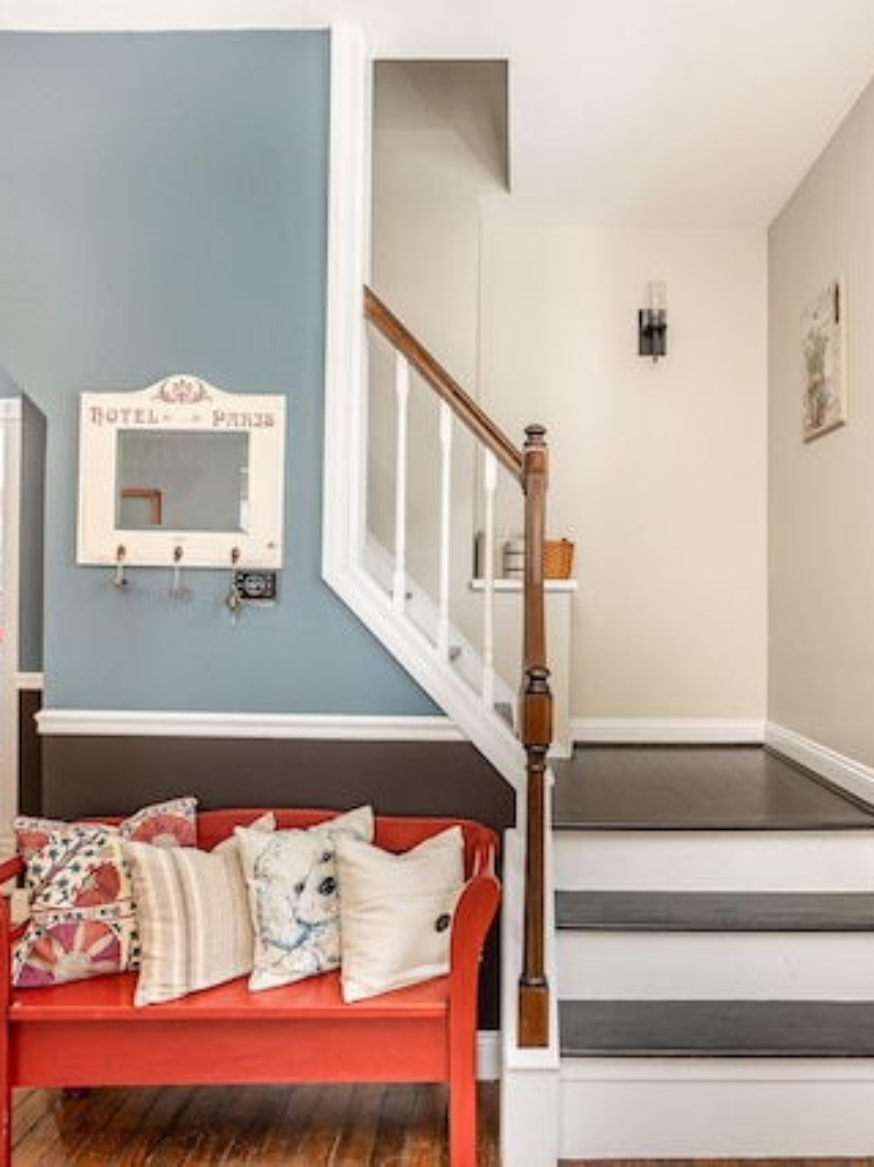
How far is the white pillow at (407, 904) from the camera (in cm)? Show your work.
Endpoints: (354, 839), (354, 1003)
True span: about 36.5 cm
Span in the image = 1003 - 839 = 164 px
Focal length: about 890 px
Distance from the camera = focal length * true span / span in the image = 890 * 36.5 / 164 = 198.1 cm
